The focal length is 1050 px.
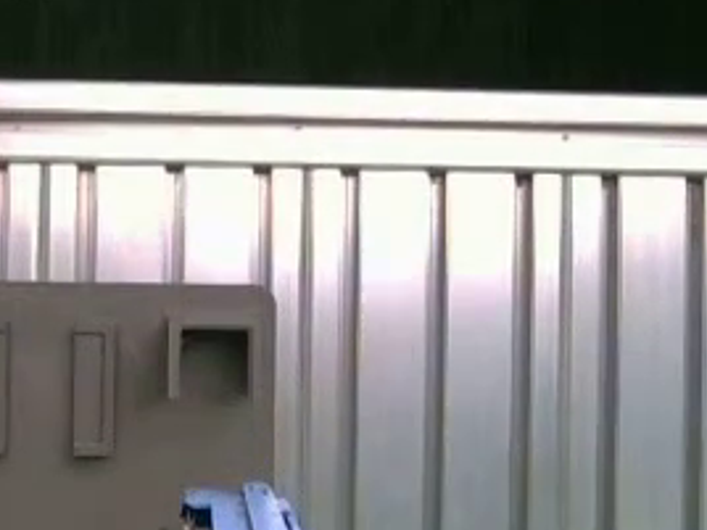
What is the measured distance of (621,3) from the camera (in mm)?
1368

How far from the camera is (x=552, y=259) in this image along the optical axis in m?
0.494

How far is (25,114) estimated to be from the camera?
1.497 feet

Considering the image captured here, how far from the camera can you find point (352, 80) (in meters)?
1.311

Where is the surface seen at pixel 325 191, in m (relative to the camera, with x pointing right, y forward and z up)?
(-0.013, 0.478, 0.033)

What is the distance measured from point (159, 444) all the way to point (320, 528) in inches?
3.27

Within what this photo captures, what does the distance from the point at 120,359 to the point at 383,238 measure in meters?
0.131

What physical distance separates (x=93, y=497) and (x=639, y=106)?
0.993 feet

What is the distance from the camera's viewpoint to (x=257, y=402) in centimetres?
46.1

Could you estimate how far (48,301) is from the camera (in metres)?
0.445

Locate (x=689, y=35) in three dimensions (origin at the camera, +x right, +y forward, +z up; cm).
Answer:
(41.5, 138.1, 28.6)

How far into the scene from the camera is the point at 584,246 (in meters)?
0.496

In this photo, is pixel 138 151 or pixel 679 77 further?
pixel 679 77

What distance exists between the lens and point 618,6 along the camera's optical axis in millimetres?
1367

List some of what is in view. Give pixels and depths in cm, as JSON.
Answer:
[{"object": "grey fixture plate", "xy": [43, 515], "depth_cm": 44.0}]

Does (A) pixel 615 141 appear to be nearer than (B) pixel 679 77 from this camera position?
Yes

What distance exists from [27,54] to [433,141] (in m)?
0.904

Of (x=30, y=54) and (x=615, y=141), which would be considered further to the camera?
(x=30, y=54)
